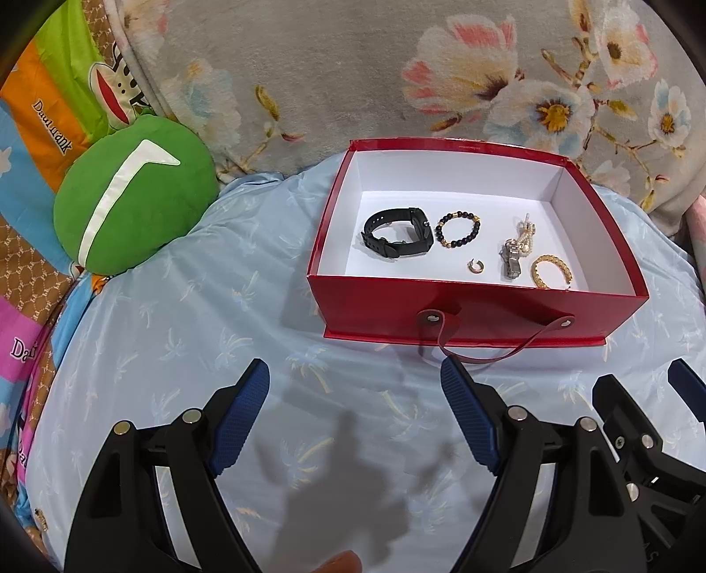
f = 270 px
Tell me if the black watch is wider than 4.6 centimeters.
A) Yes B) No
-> A) Yes
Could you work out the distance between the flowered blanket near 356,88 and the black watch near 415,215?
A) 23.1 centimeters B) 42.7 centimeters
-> A) 23.1 centimeters
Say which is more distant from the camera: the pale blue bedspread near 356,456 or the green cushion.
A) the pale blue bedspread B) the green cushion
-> B) the green cushion
